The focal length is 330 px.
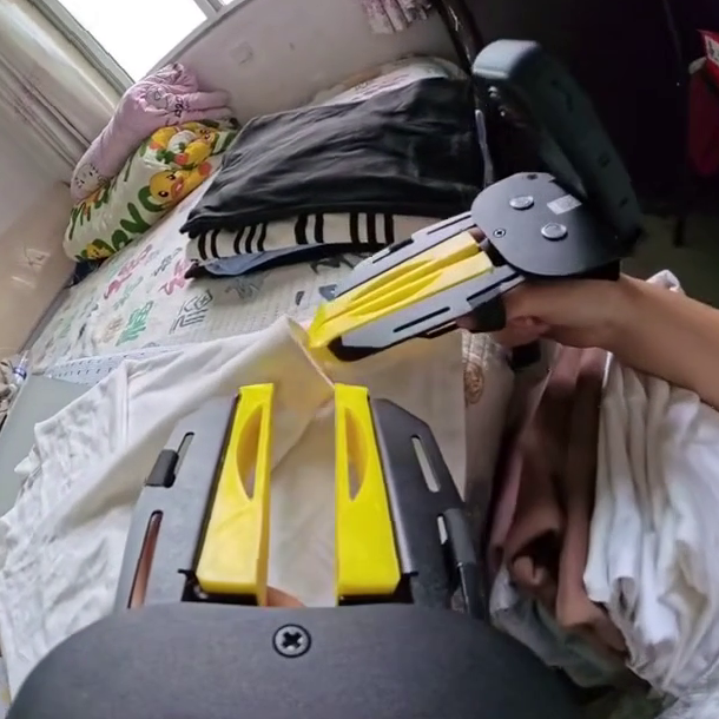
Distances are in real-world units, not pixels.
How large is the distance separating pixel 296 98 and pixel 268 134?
1.45m

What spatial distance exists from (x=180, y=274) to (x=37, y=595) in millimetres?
740

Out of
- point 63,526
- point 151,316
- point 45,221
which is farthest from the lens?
point 45,221

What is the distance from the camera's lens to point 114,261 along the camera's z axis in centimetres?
136.6

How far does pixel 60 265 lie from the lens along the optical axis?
1.97m

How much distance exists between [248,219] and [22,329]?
2.73 meters

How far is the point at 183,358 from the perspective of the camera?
1.392 ft

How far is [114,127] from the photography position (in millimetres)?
1151

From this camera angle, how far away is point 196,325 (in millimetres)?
512

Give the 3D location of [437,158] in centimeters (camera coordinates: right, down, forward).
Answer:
(11.7, -27.5, 40.9)

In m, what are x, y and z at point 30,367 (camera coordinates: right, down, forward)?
(-1.914, 0.011, 1.297)

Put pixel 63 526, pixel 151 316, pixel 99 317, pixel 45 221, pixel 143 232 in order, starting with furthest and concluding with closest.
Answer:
pixel 45 221 → pixel 143 232 → pixel 99 317 → pixel 151 316 → pixel 63 526

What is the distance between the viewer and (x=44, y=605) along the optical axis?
0.26 metres

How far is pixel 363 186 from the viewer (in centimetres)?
39.9

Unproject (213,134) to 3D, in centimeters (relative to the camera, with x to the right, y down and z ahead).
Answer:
(-72.2, -122.9, 142.6)

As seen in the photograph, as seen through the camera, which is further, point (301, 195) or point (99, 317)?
point (99, 317)

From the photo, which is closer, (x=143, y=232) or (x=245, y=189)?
(x=245, y=189)

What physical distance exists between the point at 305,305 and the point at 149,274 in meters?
0.71

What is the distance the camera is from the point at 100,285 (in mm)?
1219

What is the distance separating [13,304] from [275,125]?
8.945 ft

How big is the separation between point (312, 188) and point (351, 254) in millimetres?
109

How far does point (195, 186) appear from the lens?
135.0cm

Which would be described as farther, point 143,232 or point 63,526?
point 143,232
